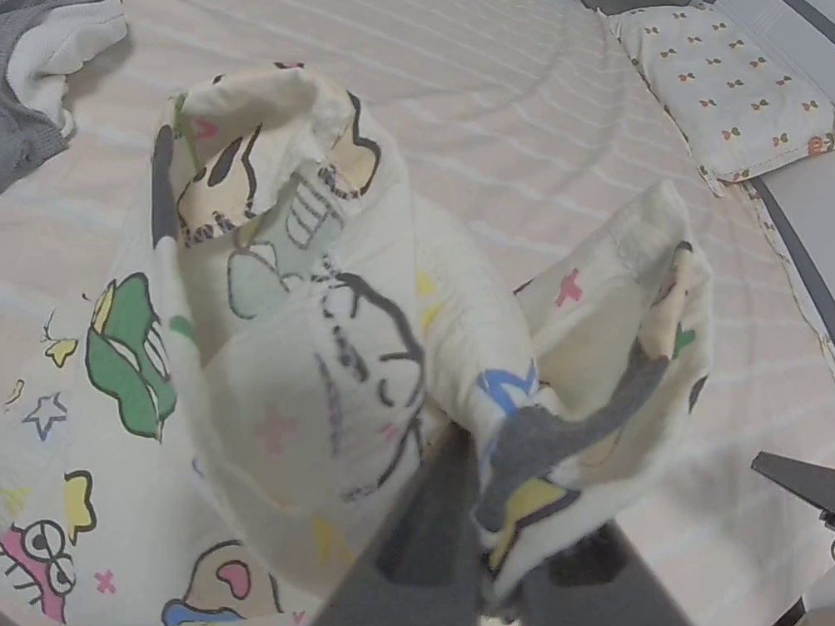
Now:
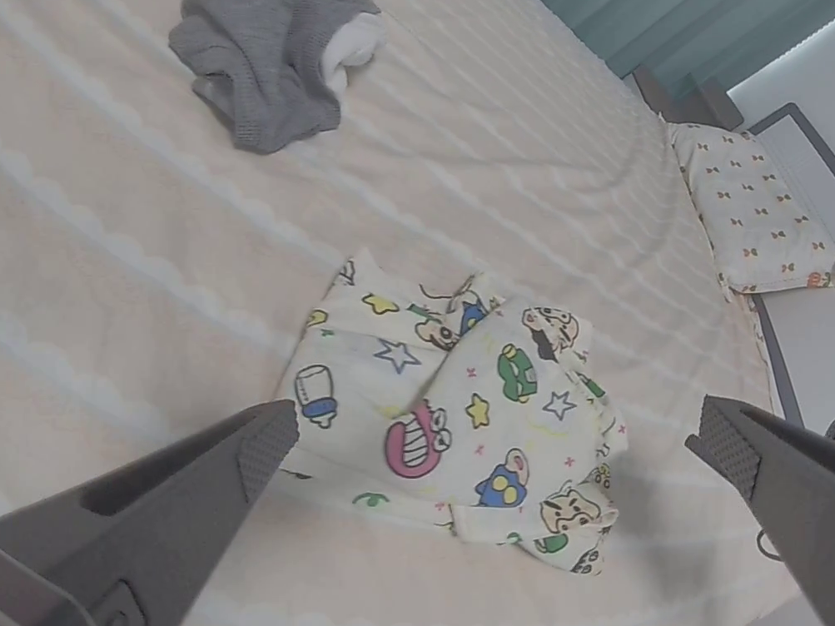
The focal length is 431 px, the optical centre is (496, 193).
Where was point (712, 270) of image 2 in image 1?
[689, 166]
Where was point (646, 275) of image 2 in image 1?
[580, 198]
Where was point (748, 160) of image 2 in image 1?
[707, 31]
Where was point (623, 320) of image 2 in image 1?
[542, 269]
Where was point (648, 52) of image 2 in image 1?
out of view
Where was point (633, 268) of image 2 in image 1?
[556, 194]
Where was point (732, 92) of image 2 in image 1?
out of view
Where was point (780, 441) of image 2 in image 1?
on the gripper
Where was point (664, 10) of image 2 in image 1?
out of view
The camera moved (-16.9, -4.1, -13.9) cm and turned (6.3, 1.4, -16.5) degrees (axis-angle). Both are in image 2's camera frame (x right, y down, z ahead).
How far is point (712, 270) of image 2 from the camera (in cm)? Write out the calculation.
Match in image 1: (689, 166)
Lens distortion: too large to triangulate
Depth by eye ≈ 99.1 cm
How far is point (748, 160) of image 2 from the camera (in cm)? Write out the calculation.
Match in image 1: (707, 31)
Lens distortion: too large to triangulate
Depth by eye ≈ 132.6 cm
